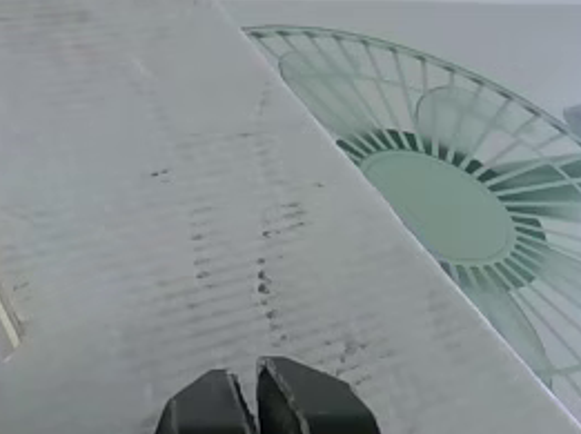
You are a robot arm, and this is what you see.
[request] How far into the scene is the point at <21, 119>, counting from the camera? I need it in centimeters. Tell me briefly.
[reply] The camera sees the point at <21, 119> at a depth of 14.0cm.
[request] How far into the scene is the point at <390, 116>, counting from the camera? I need it in centimeters. Tell me briefly.
[reply] The camera sees the point at <390, 116> at a depth of 18.6cm.
[request] How far into the scene is the point at <56, 116>, counting from the camera? I need it in centimeters. Tell me briefly.
[reply] The camera sees the point at <56, 116> at a depth of 14.3cm.
[request] How far into the scene is the point at <439, 225>, counting from the camera? I need it in centimeters. Tell me briefly.
[reply] The camera sees the point at <439, 225> at a depth of 16.4cm.
[request] How far into the scene is the point at <125, 248>, counting from the camera? I need it in centimeters. Tell me briefly.
[reply] The camera sees the point at <125, 248> at a depth of 12.4cm.
